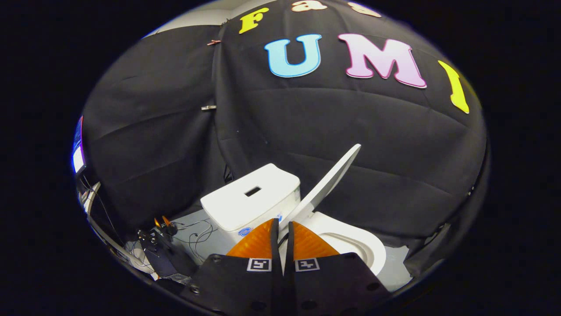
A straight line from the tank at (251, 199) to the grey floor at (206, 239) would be 89cm long.
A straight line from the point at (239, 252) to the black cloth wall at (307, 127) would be 69cm long.
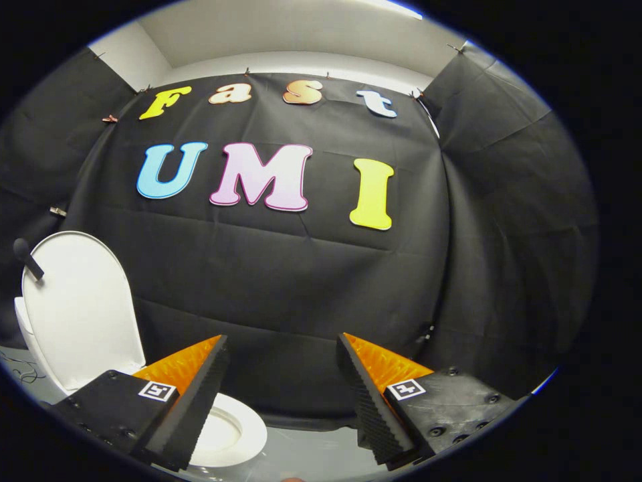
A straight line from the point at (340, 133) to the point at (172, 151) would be 74cm long.
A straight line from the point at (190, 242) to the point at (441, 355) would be 101cm long.
